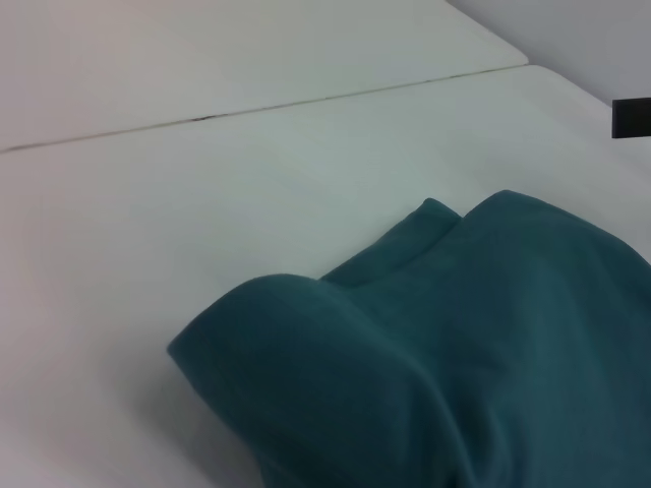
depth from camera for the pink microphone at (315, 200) pink microphone not found
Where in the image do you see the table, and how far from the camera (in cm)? (154, 203), 30.5 cm
